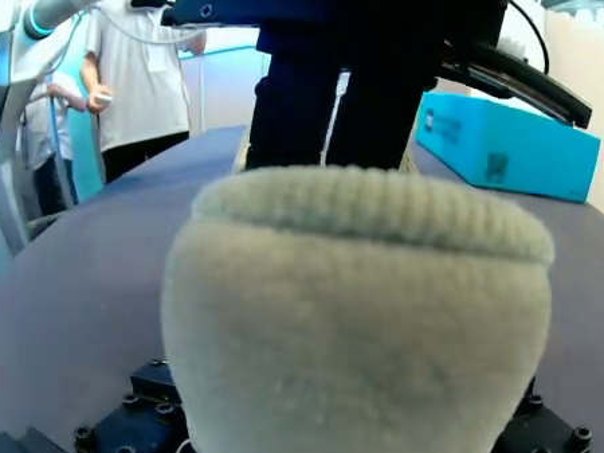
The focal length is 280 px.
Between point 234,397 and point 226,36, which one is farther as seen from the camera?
point 226,36

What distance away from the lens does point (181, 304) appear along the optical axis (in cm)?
4.5

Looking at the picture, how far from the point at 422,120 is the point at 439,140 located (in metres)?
0.135

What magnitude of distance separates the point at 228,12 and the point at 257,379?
0.083 m

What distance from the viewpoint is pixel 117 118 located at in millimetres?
775

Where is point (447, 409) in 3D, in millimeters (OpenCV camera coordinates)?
(23, 30, 35)

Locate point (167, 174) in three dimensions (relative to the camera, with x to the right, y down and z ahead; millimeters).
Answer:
(-242, -95, 460)

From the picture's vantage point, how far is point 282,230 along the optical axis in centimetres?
4.5

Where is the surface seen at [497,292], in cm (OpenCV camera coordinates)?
(3.1, 1.0, 3.7)

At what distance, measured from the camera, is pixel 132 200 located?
36.0cm

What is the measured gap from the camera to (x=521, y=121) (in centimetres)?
31.3

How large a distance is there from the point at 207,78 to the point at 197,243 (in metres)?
2.115

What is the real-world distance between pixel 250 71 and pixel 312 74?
2.003m

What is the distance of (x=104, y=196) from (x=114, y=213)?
0.346 ft

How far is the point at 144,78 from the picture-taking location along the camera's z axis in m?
0.800

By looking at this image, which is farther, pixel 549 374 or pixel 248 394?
pixel 549 374

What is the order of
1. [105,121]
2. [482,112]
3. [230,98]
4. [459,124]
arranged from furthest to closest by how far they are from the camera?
[230,98] → [105,121] → [459,124] → [482,112]

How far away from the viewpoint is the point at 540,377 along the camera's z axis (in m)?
0.103

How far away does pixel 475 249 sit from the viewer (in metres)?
0.040

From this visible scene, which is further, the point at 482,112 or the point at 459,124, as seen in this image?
the point at 459,124

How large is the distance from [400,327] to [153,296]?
0.196 m

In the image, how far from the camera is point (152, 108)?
2.804ft

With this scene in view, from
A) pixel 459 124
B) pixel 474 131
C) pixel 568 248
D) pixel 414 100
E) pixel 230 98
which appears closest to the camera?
pixel 414 100
